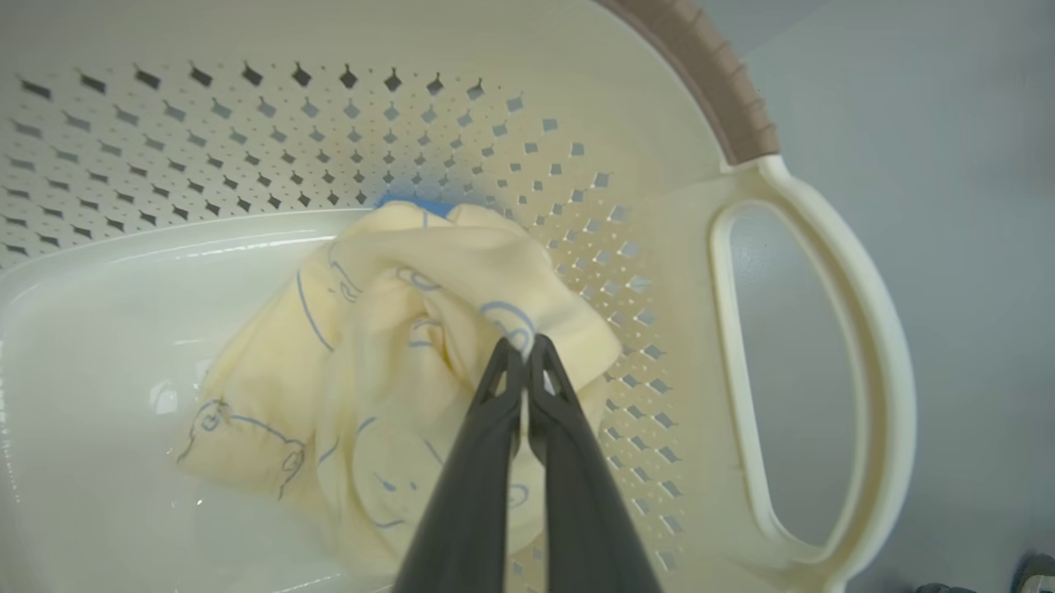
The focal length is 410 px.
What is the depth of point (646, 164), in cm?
12.2
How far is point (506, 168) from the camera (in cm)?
14.8
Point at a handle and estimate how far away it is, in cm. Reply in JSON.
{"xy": [884, 447], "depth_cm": 9.0}
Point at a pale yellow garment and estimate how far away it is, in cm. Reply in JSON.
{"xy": [273, 447], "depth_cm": 18.2}
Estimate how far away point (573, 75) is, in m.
0.107
